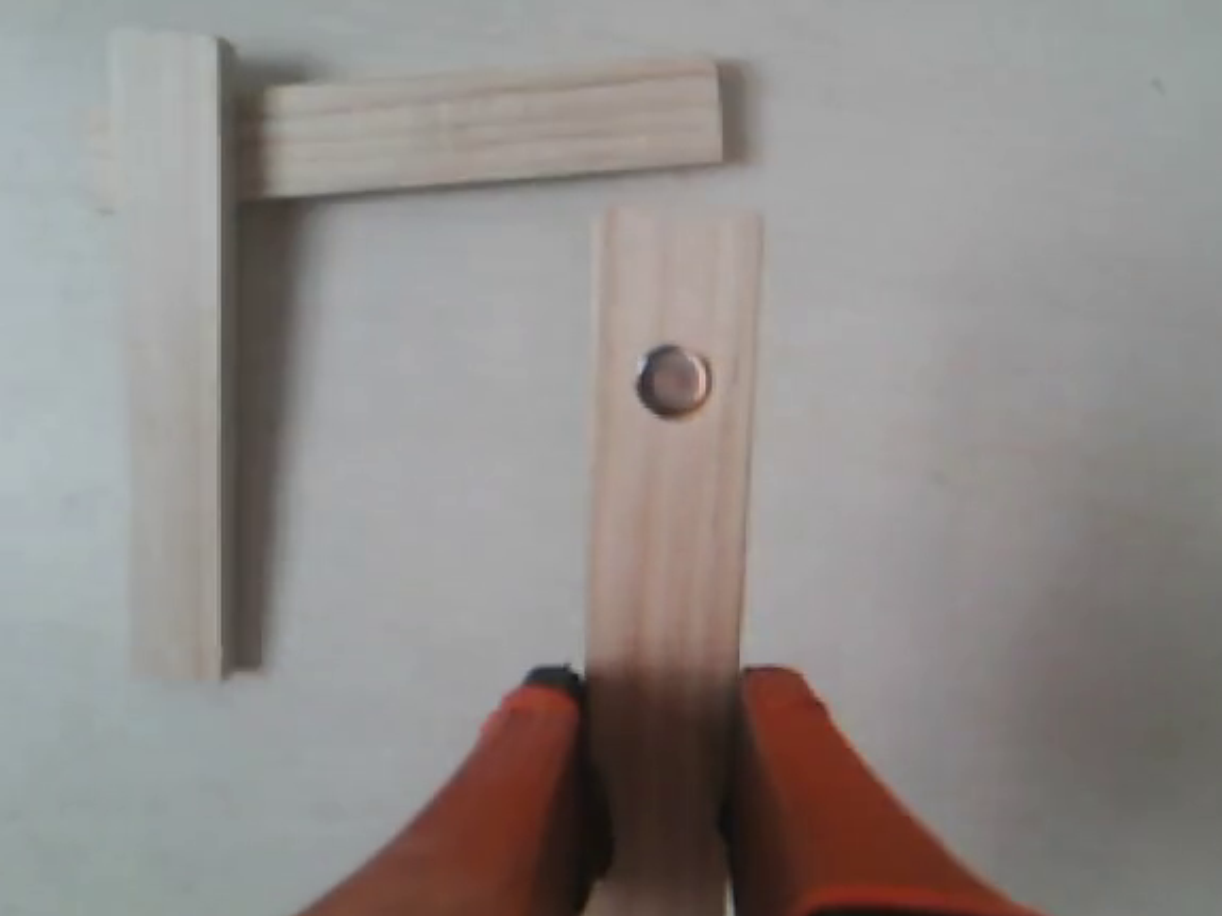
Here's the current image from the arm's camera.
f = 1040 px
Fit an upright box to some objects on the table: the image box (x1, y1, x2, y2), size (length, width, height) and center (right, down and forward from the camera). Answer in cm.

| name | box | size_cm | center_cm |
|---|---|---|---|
| wooden block | [108, 30, 234, 678] | [11.0, 2.0, 1.7] | [-7.5, -1.4, 18.8] |

